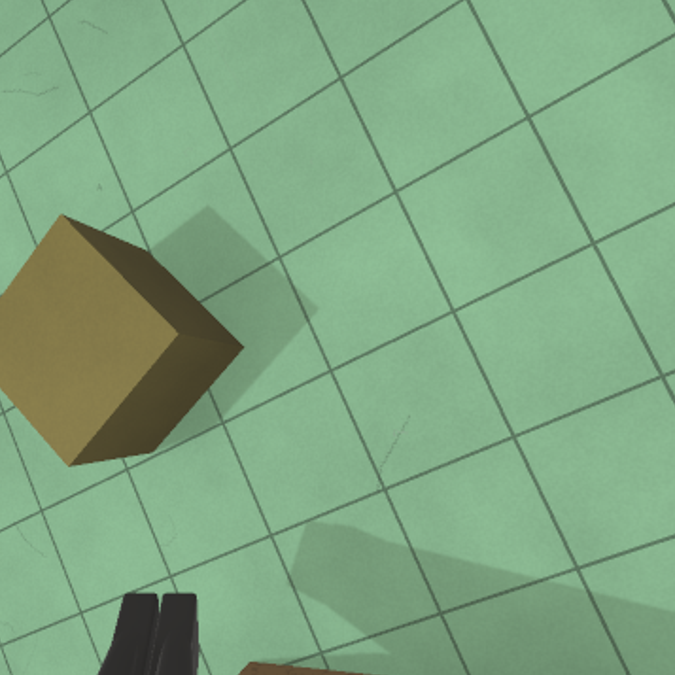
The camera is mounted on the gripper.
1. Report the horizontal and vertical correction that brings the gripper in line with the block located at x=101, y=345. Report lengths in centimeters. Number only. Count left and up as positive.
[+1.4, +4.8]
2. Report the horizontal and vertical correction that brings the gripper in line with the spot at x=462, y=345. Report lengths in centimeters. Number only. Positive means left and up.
[-6.5, +4.4]
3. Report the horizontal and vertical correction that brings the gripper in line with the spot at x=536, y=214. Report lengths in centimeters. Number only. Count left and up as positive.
[-7.9, +7.2]
